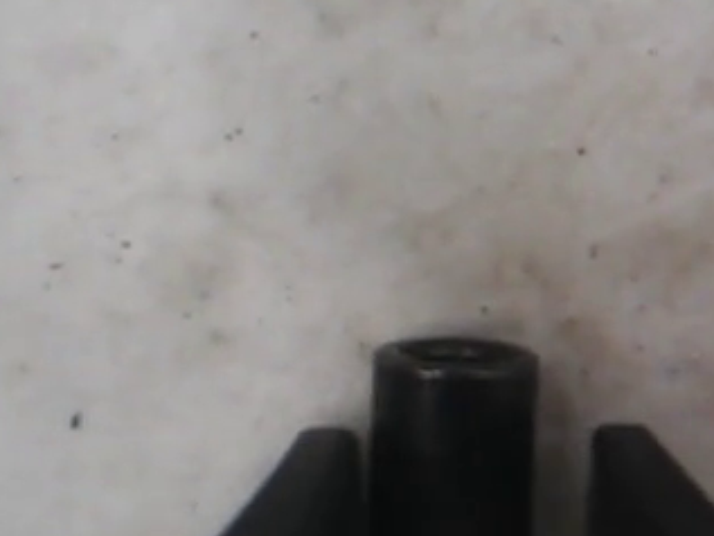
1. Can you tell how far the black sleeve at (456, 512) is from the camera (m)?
0.112
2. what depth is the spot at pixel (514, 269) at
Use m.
0.125
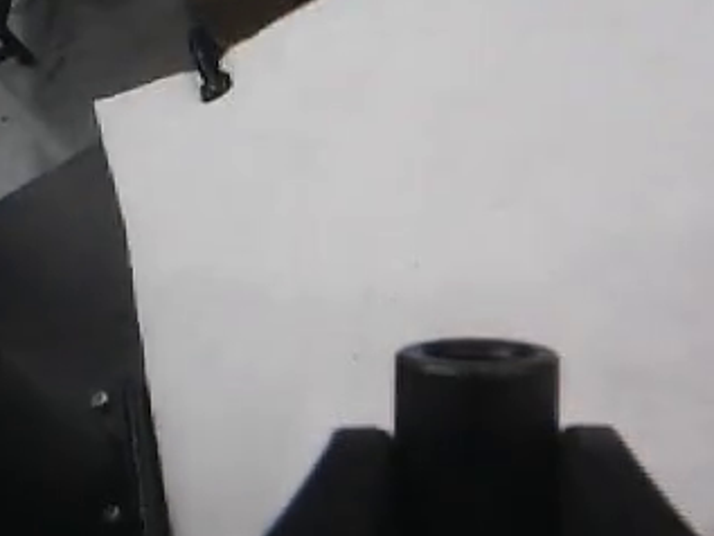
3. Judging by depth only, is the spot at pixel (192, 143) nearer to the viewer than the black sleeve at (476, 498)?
No
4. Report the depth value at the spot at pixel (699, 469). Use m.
0.399
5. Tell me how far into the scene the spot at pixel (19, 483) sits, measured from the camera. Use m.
0.475
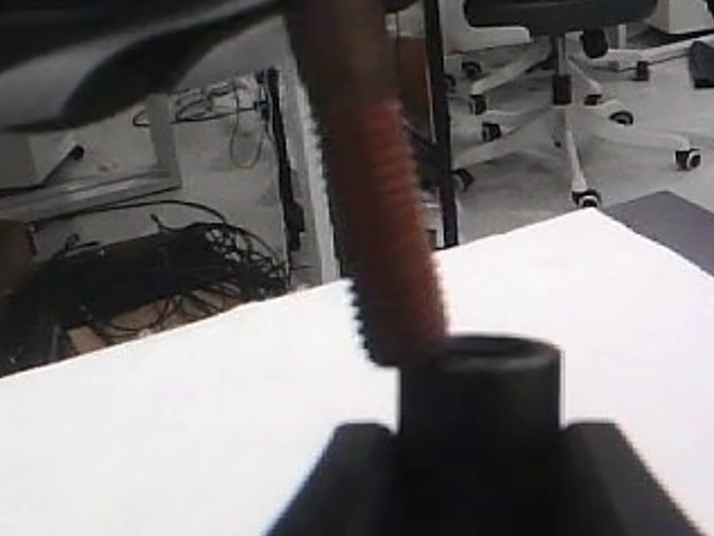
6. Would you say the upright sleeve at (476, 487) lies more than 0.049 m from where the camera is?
Yes
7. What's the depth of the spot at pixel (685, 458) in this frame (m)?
0.561
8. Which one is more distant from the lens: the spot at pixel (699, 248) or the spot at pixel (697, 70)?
spot at pixel (697, 70)
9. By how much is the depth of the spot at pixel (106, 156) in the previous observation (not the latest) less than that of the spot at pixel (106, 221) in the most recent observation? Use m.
2.160
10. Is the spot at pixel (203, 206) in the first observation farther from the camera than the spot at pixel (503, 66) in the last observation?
No
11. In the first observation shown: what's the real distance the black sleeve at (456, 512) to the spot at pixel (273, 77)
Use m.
0.051
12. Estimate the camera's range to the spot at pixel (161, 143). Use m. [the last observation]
3.123
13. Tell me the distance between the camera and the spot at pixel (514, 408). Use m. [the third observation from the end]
0.114
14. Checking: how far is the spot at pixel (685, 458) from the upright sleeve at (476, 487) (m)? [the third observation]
0.485
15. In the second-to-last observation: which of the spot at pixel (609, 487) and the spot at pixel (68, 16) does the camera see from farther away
spot at pixel (68, 16)
